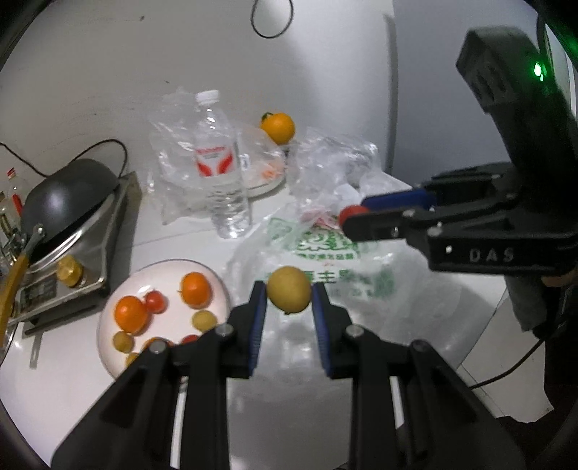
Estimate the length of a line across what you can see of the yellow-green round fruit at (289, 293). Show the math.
Actual size ~ 2.6 cm
Edges: (284, 266), (293, 314)
Apparent size = sqrt((293 - 284)**2 + (314 - 266)**2) = 49 px
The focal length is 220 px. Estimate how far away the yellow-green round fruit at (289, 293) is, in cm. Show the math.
Depth = focal length * actual size / apparent size = 220 * 2.6 / 49 = 11.7 cm
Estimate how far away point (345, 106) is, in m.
0.694
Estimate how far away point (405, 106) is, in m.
0.515
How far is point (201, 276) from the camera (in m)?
0.232
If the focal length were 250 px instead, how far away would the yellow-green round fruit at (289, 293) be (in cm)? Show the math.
Depth = focal length * actual size / apparent size = 250 * 2.6 / 49 = 13.3 cm
